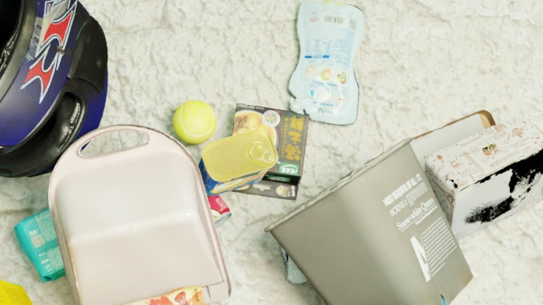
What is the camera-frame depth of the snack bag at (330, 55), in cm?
118.0
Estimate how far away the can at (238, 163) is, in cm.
105.6
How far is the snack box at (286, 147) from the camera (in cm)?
114.5
